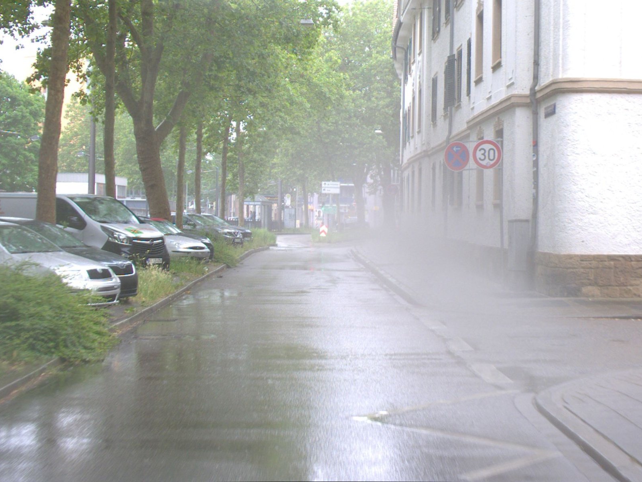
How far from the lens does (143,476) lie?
8138 millimetres

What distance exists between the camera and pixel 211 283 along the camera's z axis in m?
31.7

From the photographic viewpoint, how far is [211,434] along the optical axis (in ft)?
32.0

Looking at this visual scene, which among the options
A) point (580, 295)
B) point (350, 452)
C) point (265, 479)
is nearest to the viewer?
point (265, 479)

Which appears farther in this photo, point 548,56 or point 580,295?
point 548,56

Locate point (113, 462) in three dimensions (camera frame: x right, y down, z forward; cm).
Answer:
(-130, 137, 859)

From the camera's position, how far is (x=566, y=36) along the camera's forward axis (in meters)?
24.9

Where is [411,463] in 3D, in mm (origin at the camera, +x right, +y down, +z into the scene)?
(566, 1382, 8620)

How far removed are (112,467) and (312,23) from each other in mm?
46300

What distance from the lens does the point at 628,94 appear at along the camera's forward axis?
23.9 metres

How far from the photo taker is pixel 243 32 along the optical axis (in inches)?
1568

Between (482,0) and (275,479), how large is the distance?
31.5m

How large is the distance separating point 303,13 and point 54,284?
39033mm

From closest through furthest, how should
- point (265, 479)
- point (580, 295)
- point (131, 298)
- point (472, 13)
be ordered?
point (265, 479) → point (131, 298) → point (580, 295) → point (472, 13)

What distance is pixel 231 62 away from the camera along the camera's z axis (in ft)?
152

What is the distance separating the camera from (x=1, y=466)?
27.5 ft

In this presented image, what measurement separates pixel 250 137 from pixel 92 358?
2303 inches

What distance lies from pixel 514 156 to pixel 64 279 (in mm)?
13228

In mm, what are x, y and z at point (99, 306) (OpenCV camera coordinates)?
(-2580, 760, 16029)

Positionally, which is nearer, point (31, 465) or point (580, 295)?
point (31, 465)

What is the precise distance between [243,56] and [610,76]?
2401 centimetres

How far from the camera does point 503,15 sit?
3109cm

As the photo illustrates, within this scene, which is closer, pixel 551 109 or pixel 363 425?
pixel 363 425
